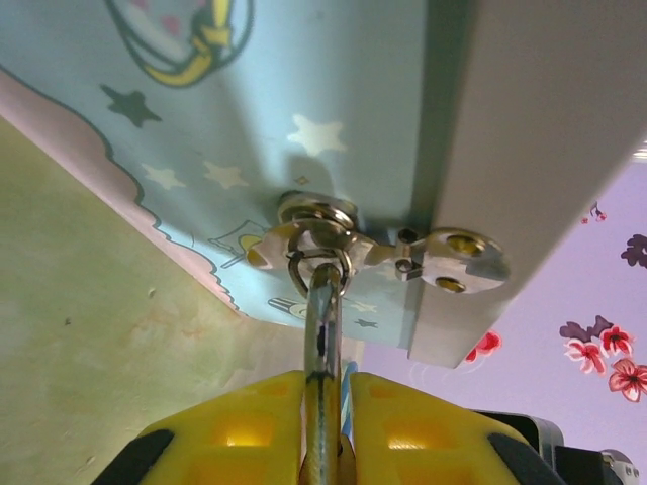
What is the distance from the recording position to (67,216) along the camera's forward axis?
6.7 centimetres

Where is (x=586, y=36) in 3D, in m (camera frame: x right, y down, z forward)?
(0.023, -0.018, 0.034)

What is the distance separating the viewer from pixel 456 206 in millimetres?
57

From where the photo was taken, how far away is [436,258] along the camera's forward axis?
67 mm

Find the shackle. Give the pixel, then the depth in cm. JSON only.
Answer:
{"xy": [321, 314], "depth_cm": 7.0}

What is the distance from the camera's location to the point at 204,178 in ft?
0.220

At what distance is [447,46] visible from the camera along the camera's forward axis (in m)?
0.040

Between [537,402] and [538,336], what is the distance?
0.308 feet

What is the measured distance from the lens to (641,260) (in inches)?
24.01

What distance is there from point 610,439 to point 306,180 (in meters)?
0.670

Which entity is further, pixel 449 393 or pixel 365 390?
pixel 449 393

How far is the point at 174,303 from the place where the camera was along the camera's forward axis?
10.1 cm

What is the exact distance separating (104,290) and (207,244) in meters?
0.022

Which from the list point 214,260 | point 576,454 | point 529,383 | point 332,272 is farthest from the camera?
point 529,383

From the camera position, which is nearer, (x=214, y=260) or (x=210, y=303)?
(x=214, y=260)

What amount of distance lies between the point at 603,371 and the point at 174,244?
66.8 cm

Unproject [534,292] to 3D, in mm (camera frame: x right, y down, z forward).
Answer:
(330, 79, 618)

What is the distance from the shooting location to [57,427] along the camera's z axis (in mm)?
71
